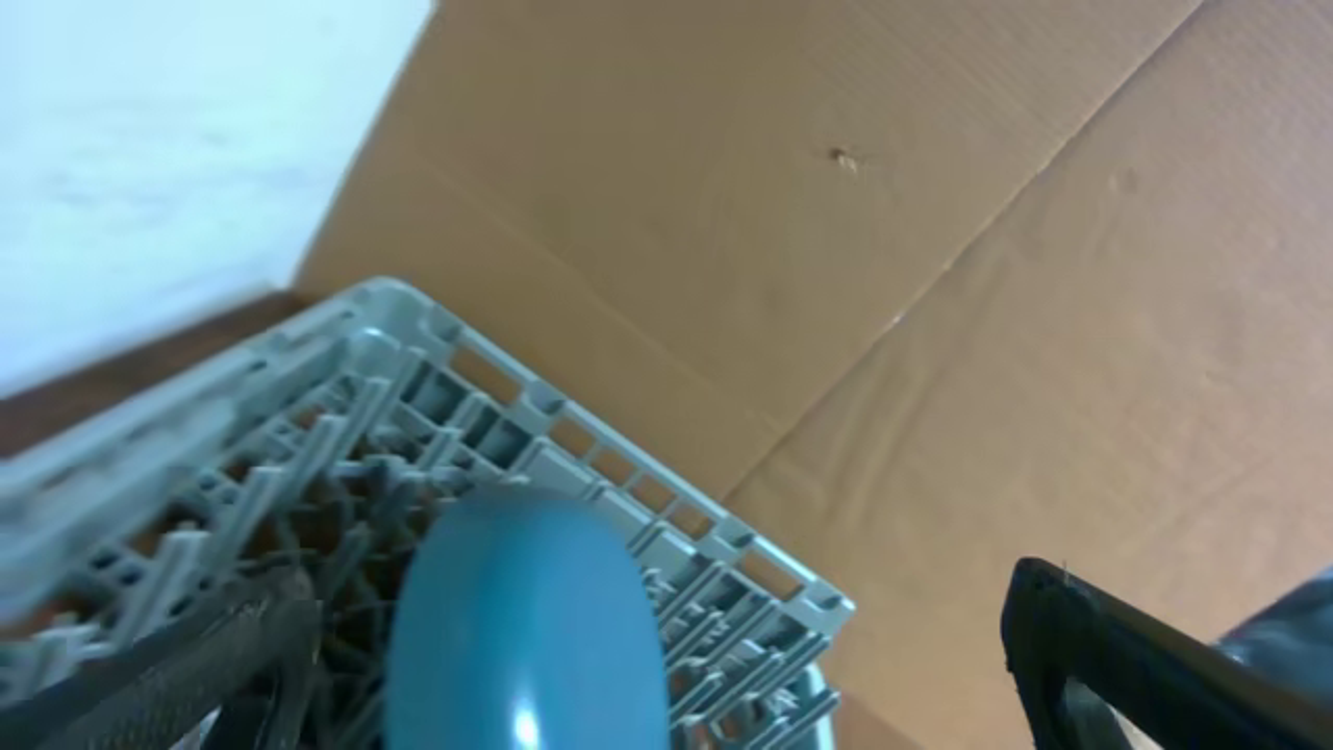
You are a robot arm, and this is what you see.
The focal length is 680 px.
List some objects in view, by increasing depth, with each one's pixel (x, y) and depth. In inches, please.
- gray plastic crate: [328, 440]; 15.8 in
- brown cardboard sheet: [1125, 380]; 20.0 in
- brown cardboard sheet: [690, 217]; 20.1 in

